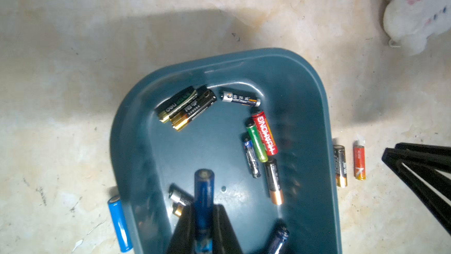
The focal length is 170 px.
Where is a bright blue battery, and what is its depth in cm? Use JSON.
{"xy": [119, 223], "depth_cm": 16.0}
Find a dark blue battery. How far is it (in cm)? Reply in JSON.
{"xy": [204, 192], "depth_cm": 8.3}
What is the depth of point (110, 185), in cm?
16.8
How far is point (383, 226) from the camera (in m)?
0.258
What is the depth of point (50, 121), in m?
0.152
